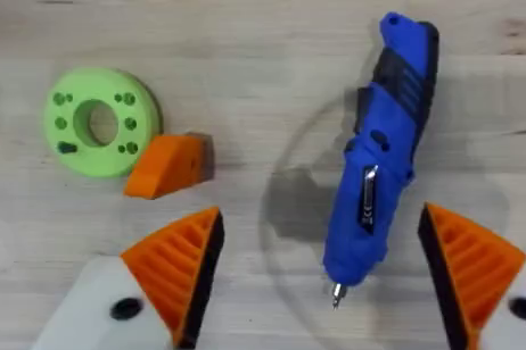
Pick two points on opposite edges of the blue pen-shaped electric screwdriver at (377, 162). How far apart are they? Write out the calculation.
True size ≈ 5.2 cm
Opposite edges: (345, 155), (412, 171)
Apparent size = √((412 − 345)² + (171 − 155)²) = 69 px
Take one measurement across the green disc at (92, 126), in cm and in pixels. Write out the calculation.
True size ≈ 8.9 cm
Opposite edges: (65, 163), (130, 77)
Apparent size = √((130 − 65)² + (163 − 77)²) = 108 px
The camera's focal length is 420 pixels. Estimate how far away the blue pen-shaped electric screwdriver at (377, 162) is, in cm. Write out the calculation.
Depth = focal length × true size / apparent size = 420 × 5.2 / 69 = 31.7 cm
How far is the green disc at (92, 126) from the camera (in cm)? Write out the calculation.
Depth = focal length × true size / apparent size = 420 × 8.9 / 108 = 34.6 cm
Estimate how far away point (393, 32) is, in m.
0.293
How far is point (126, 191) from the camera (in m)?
0.269
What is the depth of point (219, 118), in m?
0.344
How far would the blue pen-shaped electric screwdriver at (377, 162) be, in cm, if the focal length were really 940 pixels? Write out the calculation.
Depth = focal length × true size / apparent size = 940 × 5.2 / 69 = 70.8 cm
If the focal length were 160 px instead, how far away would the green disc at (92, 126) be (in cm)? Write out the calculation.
Depth = focal length × true size / apparent size = 160 × 8.9 / 108 = 13.2 cm
